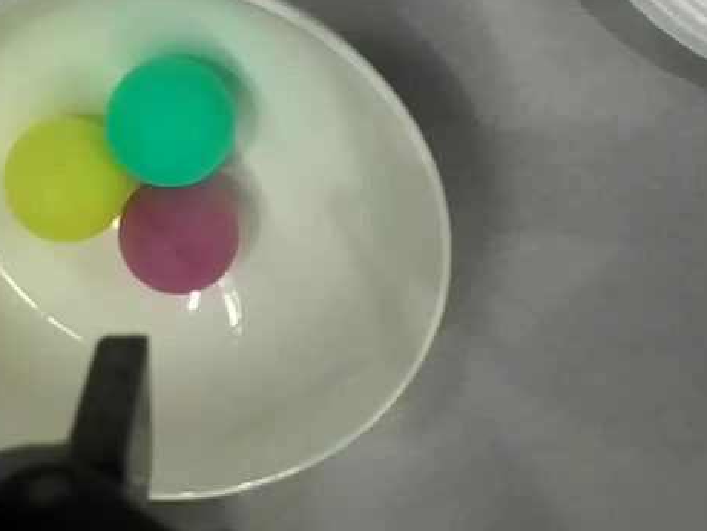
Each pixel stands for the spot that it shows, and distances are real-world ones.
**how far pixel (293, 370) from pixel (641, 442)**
~15 cm

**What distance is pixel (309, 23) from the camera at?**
~28 cm

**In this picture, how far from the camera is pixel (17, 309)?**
~38 cm

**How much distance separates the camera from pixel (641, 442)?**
~45 cm

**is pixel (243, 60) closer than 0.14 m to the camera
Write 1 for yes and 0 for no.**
0

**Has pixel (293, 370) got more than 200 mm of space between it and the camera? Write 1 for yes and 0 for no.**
1

